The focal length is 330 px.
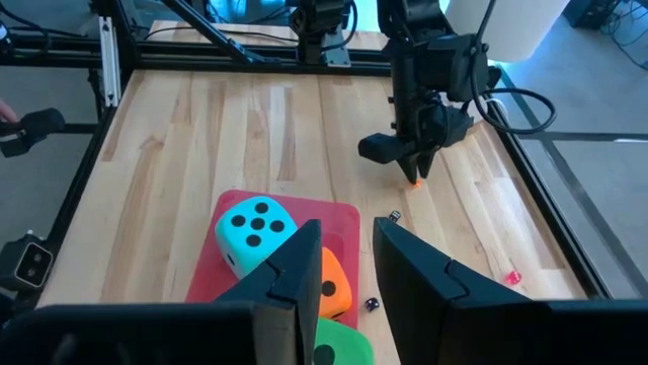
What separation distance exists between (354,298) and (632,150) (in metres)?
2.446

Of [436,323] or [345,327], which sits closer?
[436,323]

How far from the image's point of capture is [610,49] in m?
2.726

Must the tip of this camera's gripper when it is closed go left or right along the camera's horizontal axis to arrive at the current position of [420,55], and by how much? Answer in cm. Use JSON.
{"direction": "right", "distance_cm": 11.9}

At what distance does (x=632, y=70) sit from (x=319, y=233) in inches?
140.03

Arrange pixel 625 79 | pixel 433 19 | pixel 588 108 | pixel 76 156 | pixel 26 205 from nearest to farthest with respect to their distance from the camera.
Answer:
pixel 433 19 < pixel 26 205 < pixel 76 156 < pixel 588 108 < pixel 625 79

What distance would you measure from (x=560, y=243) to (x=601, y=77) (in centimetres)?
274.2

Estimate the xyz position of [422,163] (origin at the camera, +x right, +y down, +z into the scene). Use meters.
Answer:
(0.165, -0.028, 0.540)

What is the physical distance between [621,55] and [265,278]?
3.740 m

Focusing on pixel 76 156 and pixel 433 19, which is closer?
pixel 433 19

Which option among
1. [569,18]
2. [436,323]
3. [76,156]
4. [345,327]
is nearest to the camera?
[436,323]

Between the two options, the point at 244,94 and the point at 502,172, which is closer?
the point at 502,172

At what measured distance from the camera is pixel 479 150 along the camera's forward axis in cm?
62.3

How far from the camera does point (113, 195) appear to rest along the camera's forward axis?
48.6 cm

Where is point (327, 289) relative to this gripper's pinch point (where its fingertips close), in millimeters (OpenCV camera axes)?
(-4, 98, 245)

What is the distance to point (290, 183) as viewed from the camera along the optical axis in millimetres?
534

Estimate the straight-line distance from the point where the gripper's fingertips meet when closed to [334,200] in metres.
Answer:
0.416

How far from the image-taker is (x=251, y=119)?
61.1 cm

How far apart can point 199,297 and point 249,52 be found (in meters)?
0.486

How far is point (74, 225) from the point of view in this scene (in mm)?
451

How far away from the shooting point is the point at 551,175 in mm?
1792

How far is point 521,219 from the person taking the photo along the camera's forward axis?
1.759 feet

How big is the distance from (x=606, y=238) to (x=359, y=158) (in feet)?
5.492

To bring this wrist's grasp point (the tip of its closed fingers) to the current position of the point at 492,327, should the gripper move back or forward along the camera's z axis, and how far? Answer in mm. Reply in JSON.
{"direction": "back", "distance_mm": 65}

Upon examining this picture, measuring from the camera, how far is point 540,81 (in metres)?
2.345

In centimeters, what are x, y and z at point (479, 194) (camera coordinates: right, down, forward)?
(26.8, 2.3, 55.9)

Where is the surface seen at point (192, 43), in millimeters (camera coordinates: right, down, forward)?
(-276, -295, 706)
